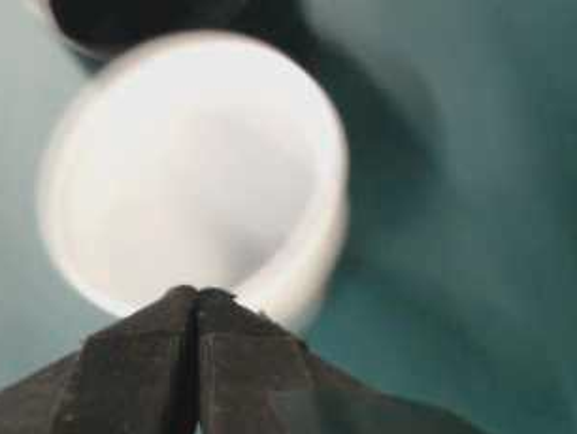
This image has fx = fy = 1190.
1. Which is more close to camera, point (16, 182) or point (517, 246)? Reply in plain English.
That's point (517, 246).
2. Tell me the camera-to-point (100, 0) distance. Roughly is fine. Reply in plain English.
Roughly 15 inches.
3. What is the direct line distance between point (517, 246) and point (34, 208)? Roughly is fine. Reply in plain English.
About 6 inches, straight-line.
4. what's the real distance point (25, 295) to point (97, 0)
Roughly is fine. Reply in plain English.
roughly 4 inches
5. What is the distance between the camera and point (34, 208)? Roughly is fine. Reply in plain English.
About 16 inches from the camera.
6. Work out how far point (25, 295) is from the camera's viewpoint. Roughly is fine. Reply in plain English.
Its depth is about 15 inches.
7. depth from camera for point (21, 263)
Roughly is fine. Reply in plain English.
Point (21, 263) sits about 15 inches away.
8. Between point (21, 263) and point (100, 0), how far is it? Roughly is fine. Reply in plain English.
Estimated: 3 inches.
